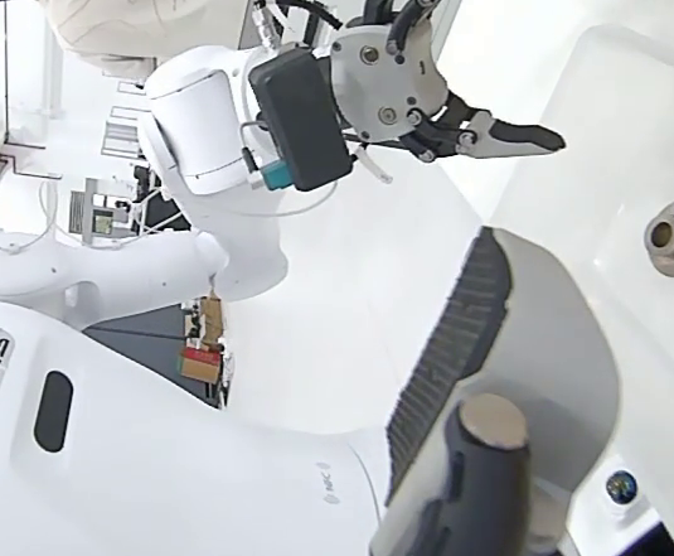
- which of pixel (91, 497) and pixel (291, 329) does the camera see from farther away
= pixel (291, 329)
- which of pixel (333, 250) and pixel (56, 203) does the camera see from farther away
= pixel (56, 203)
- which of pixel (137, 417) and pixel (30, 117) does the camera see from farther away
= pixel (30, 117)
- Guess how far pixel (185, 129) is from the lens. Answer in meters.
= 0.44
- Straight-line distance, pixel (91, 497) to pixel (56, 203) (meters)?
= 6.40
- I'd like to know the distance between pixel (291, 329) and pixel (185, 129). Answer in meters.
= 3.53
